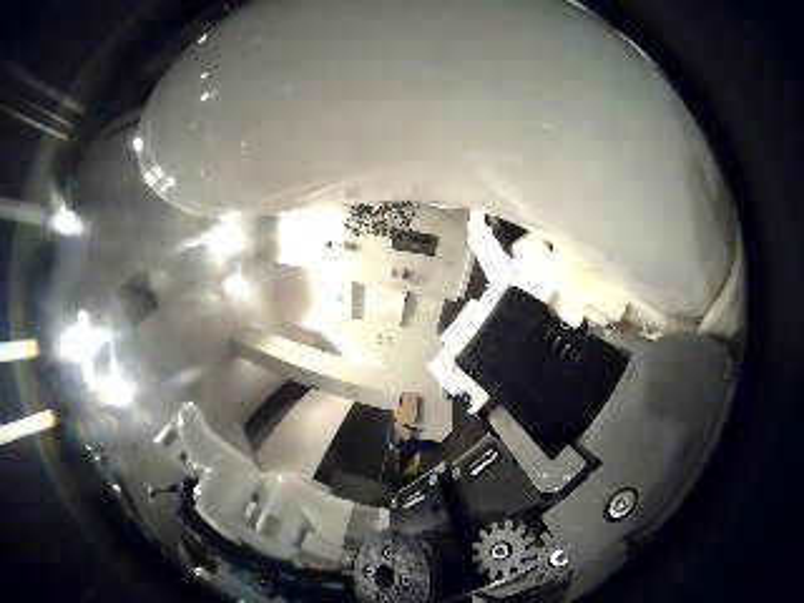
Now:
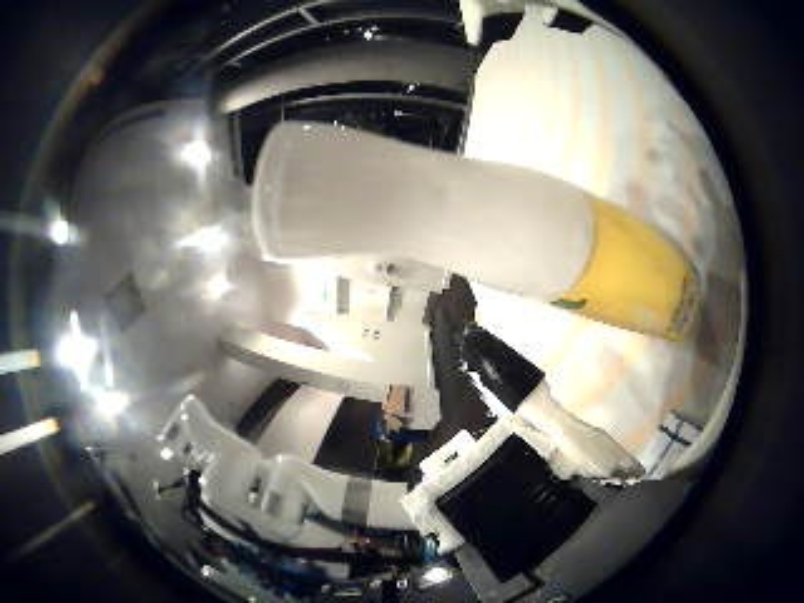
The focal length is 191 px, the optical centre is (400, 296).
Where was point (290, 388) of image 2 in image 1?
[299, 391]
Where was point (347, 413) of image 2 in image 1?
[356, 420]
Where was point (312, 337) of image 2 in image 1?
[325, 341]
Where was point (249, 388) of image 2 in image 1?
[258, 389]
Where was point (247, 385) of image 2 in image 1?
[256, 386]
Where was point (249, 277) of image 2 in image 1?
[265, 279]
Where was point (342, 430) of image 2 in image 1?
[349, 438]
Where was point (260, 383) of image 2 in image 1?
[269, 385]
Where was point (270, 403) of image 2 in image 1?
[278, 405]
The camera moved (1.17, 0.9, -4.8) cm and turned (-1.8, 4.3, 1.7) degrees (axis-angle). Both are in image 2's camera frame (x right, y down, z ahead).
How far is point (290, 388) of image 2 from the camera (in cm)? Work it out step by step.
Match in image 1: (299, 391)
Lens distortion: too large to triangulate
Estimated depth ≈ 365.1 cm
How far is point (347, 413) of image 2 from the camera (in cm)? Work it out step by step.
Match in image 1: (356, 420)
Lens distortion: too large to triangulate
Estimated depth ≈ 329.2 cm
